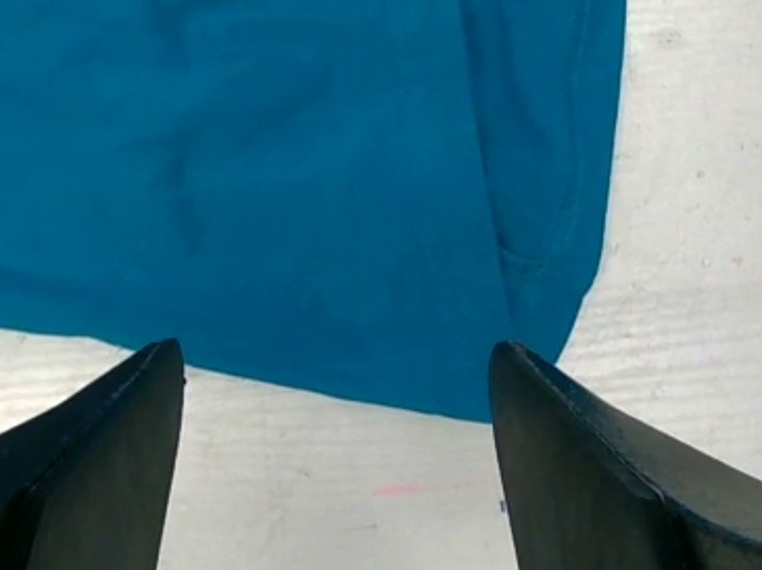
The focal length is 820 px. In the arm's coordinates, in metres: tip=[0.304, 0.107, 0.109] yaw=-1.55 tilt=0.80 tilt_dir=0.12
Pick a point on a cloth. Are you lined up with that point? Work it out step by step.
Cloth: at (216, 51)
Where the gripper would land if lowered straight down: (369, 299)
Offset right in the image ≈ -0.044 m
Offset up in the image ≈ 0.071 m
Image right, in the arm's axes = (cos(yaw), sin(yaw)) = (cos(-1.55), sin(-1.55)) = (0.021, -1.000)
Image up, in the arm's axes = (-sin(yaw), cos(yaw)) = (1.000, 0.021)
Move = offset right · image right + offset up · image up = -0.044 · (0.021, -1.000) + 0.071 · (1.000, 0.021) = (0.070, 0.045) m
Target = tip + move = (0.304, 0.107) + (0.070, 0.045) = (0.374, 0.152) m
Distance to move = √(0.070² + 0.045²) = 0.083 m
Lined up (within 0.02 m)? 0.083 ≥ 0.02, so no
